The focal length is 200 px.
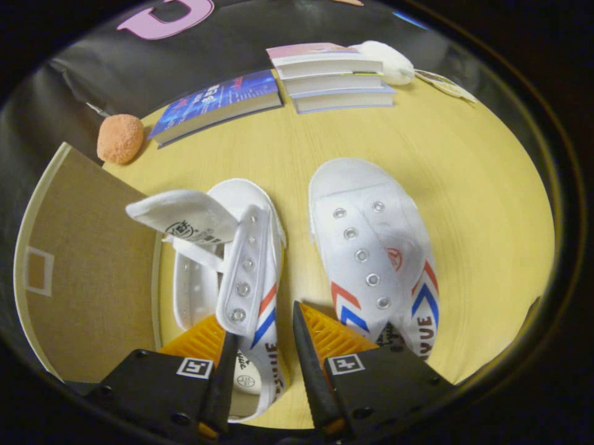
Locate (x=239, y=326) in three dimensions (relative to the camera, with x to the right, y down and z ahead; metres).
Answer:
(-0.032, 0.071, 0.102)

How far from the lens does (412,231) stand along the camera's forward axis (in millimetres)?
124

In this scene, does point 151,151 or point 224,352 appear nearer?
point 224,352

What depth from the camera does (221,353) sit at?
0.07 m

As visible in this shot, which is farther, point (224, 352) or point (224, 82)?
point (224, 82)

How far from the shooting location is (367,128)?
230mm

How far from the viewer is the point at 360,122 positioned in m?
0.24

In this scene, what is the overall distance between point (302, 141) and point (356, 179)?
12.3cm

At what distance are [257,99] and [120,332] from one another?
39.9 cm

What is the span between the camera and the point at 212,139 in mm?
270

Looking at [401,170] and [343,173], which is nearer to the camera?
[343,173]

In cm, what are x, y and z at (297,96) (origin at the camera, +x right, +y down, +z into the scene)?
(0.9, -20.4, 23.6)

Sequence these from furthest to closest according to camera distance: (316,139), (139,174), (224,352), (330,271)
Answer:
1. (139,174)
2. (316,139)
3. (330,271)
4. (224,352)

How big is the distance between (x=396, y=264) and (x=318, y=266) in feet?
0.23

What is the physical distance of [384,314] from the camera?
4.15 inches

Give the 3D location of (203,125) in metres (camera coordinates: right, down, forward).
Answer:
(-0.154, -0.196, 0.287)

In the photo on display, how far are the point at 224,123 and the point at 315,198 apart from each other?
0.829 feet

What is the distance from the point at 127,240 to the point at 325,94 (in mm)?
335

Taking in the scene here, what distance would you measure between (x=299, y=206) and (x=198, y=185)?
0.448ft

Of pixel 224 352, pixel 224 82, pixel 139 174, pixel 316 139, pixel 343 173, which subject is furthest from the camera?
pixel 224 82

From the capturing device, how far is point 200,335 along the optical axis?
88 mm

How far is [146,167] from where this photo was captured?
0.28 metres

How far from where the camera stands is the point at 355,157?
21.3 cm
